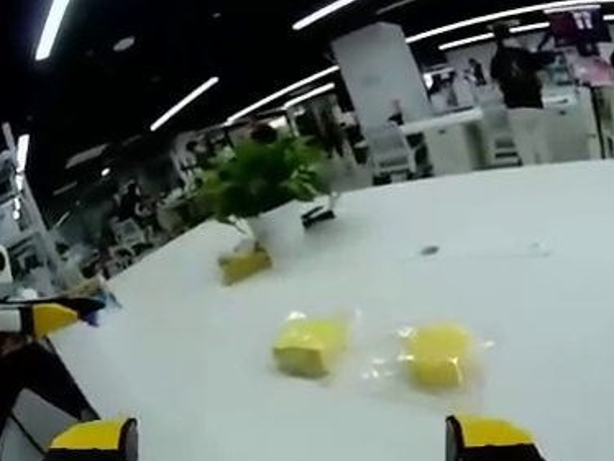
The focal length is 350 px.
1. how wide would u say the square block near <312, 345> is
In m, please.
0.098 meters
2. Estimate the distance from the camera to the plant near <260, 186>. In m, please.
0.855 meters
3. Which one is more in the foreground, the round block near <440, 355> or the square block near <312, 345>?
The round block
